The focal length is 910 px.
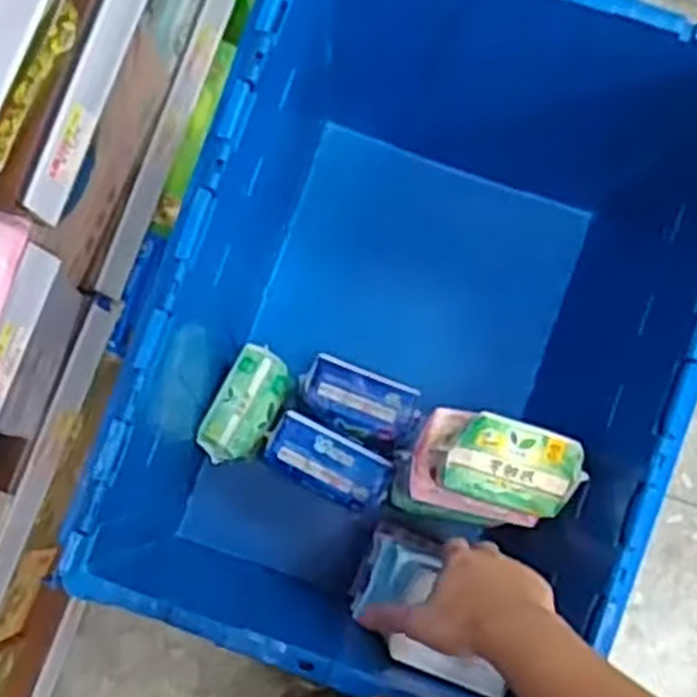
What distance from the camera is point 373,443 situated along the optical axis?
97.1 centimetres

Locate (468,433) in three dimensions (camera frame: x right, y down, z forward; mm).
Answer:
(103, 75, 798)

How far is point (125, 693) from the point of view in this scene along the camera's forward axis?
4.953 ft

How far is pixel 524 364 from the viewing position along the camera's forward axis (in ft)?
3.62

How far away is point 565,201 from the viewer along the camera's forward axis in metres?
1.13

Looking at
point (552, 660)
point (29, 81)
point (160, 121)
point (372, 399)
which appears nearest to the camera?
point (552, 660)

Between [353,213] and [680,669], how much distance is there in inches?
39.37

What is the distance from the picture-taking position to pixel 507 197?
1147 mm

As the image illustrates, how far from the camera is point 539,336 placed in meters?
1.11

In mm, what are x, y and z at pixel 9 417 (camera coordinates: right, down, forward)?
(-366, 75, 954)

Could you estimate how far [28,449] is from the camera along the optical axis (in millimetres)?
1001

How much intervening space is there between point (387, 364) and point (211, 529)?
0.29 m

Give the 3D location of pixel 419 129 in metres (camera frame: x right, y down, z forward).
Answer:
(0.080, -0.254, 1.118)

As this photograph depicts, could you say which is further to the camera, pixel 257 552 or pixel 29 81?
pixel 257 552

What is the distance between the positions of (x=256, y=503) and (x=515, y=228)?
0.46 meters

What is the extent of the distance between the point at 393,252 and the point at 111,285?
1.147 feet

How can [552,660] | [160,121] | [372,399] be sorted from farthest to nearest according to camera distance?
[160,121] > [372,399] > [552,660]

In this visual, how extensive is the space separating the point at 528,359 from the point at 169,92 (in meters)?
0.52

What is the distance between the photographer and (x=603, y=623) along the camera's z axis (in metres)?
0.69

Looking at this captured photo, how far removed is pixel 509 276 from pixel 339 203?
0.740ft

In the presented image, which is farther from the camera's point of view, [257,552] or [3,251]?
[257,552]

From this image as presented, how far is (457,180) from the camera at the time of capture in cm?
115.2

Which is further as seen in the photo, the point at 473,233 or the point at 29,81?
the point at 473,233
